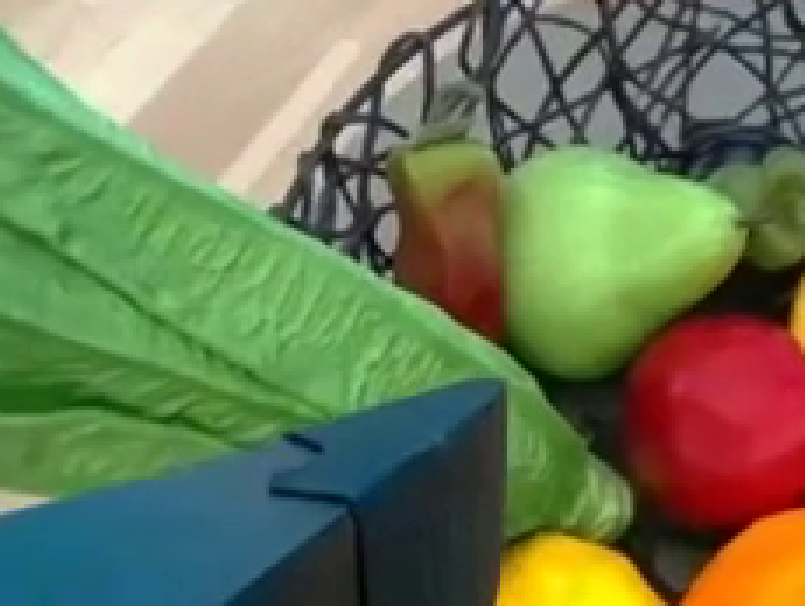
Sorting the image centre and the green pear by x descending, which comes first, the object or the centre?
the object

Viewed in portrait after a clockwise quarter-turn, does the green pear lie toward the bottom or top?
bottom

